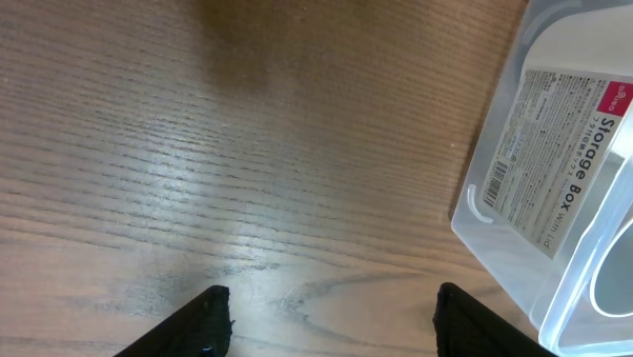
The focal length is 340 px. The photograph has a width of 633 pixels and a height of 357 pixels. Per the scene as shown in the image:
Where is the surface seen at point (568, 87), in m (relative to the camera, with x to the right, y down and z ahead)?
(0.111, -0.040, 0.146)

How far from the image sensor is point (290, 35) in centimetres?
16.8

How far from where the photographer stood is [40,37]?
148mm

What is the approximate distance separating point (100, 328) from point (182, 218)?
0.298 ft

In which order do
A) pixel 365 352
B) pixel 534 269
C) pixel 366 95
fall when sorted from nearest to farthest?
pixel 534 269 < pixel 366 95 < pixel 365 352

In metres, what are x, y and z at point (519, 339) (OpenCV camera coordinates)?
(0.038, 0.030, 0.061)

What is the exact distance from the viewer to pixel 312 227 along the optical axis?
0.706ft

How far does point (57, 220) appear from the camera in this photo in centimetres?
17.9

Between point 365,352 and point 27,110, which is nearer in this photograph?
point 27,110

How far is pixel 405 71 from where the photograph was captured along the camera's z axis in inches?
7.37

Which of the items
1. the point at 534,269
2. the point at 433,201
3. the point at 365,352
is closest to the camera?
the point at 534,269

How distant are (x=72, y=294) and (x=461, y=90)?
0.25 m

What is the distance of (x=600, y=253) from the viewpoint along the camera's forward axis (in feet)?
0.40

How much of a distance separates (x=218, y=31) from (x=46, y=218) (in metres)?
0.13

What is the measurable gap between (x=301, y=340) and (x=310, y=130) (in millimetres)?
160

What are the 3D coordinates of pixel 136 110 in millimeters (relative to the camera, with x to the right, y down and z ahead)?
(-86, -33, 167)

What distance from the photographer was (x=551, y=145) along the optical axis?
14.9 centimetres

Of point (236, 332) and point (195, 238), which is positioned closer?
point (195, 238)

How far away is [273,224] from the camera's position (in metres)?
0.21

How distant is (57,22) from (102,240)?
0.354 ft

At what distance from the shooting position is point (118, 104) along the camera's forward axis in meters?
0.16

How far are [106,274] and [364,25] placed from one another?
19.7 cm

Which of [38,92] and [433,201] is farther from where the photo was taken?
[433,201]
